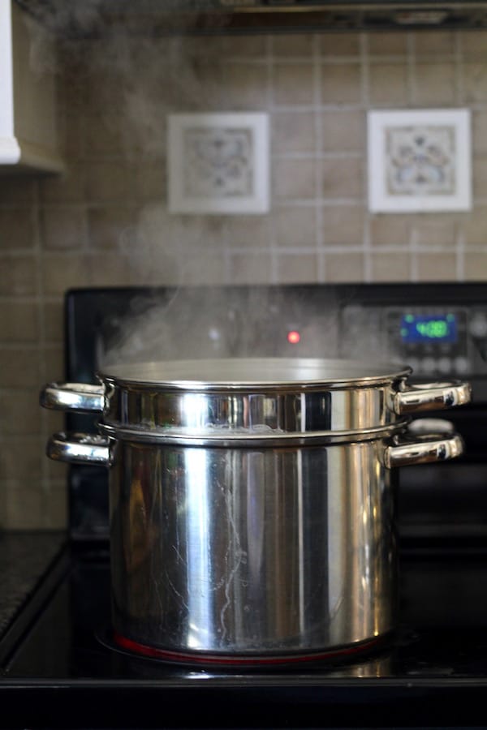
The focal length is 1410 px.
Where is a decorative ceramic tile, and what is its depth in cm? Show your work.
Pixel: (419, 161)
Edge pixels: (368, 186), (469, 135)
Size in pixels = sqrt((469 - 368)**2 + (186 - 135)**2) = 113 px
Actual size ~ 12.9 cm
Distance = focal length * actual size / size in pixels = 1410 * 12.9 / 113 = 161.0 cm
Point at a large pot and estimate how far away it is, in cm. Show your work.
Pixel: (252, 501)
Edge pixels: (113, 514), (460, 453)
Size in pixels = sqrt((460 - 113)**2 + (514 - 453)**2) = 352 px
Actual size ~ 28.0 cm
Distance = focal length * actual size / size in pixels = 1410 * 28.0 / 352 = 112.2 cm
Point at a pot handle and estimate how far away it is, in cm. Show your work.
Pixel: (424, 444)
Edge pixels: (384, 454), (460, 435)
Size in pixels = sqrt((460 - 384)**2 + (454 - 435)**2) = 78 px
Actual size ~ 6.5 cm
Distance = focal length * actual size / size in pixels = 1410 * 6.5 / 78 = 117.5 cm
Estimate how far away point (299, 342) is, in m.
1.489
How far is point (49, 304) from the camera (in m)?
1.627
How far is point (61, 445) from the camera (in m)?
1.202
